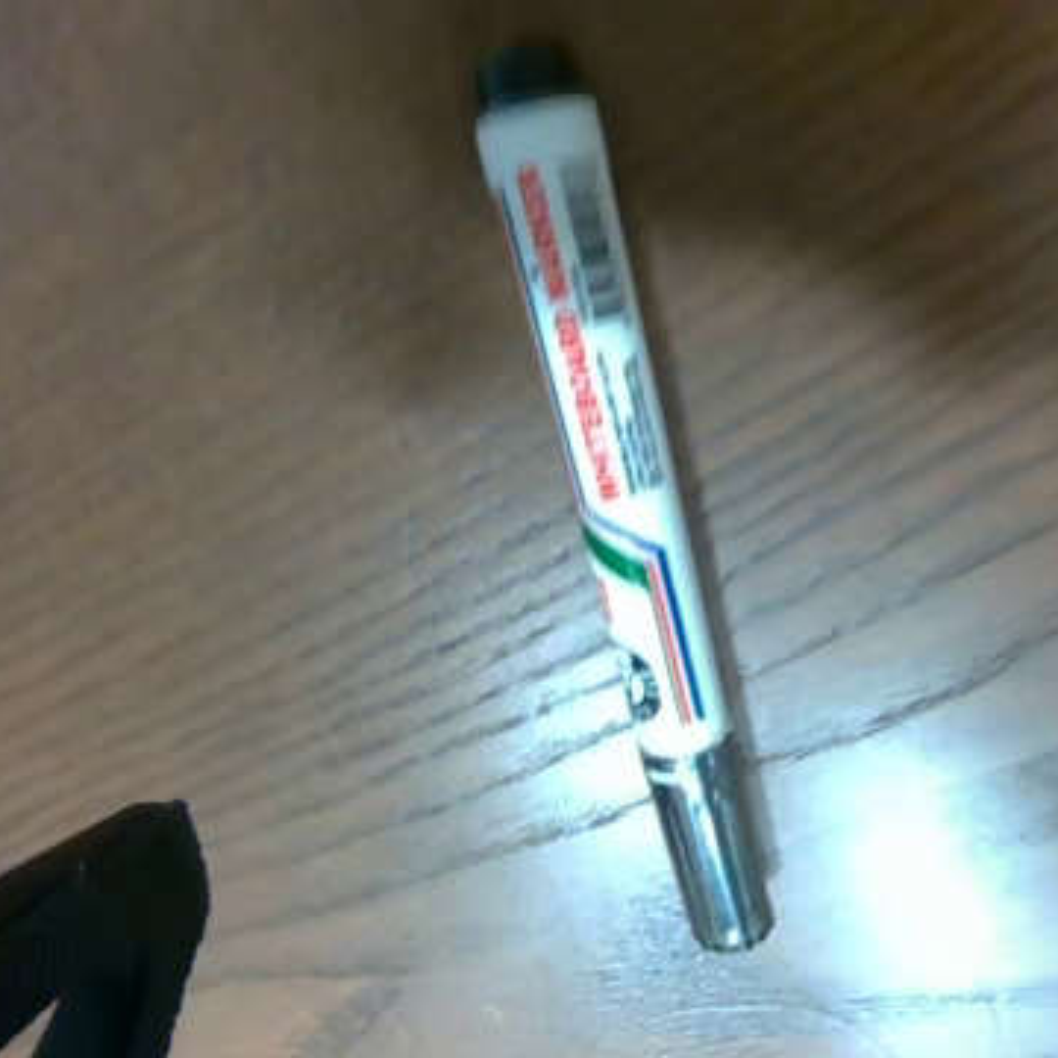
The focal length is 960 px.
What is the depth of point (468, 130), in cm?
13.3
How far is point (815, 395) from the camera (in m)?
0.139
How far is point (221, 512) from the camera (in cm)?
15.6
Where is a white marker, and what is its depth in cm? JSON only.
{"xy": [542, 136], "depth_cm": 11.7}
